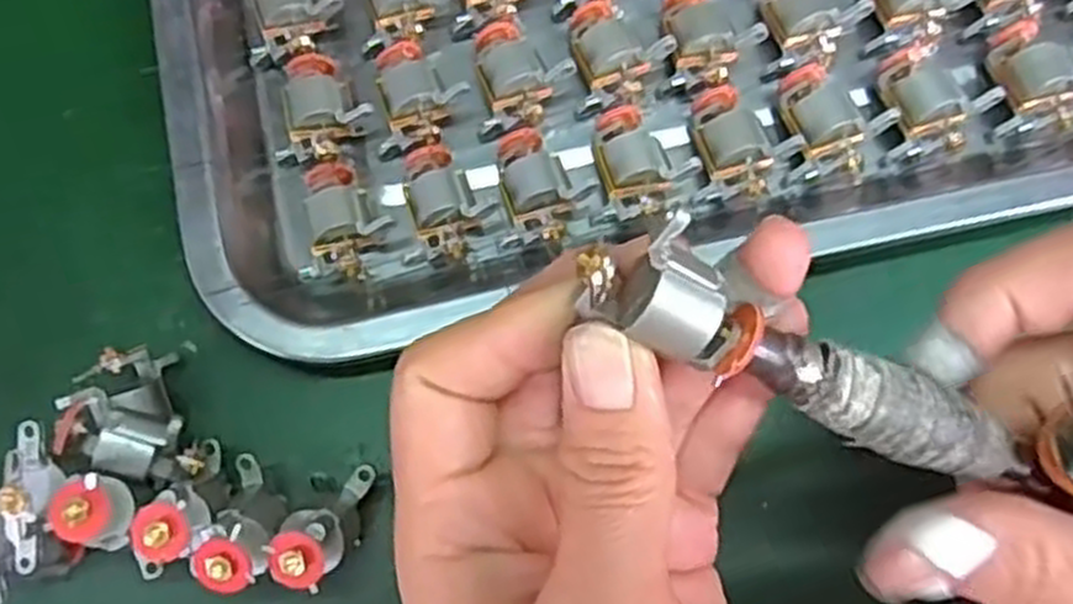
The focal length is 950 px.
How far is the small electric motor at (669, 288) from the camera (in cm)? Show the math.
Edge pixels: (575, 303), (743, 303)
True size ≈ 2.9 cm
Apparent size = 743 − 575 = 168 px
Depth = focal length × true size ÷ apparent size = 950 × 2.9 ÷ 168 = 16.4 cm
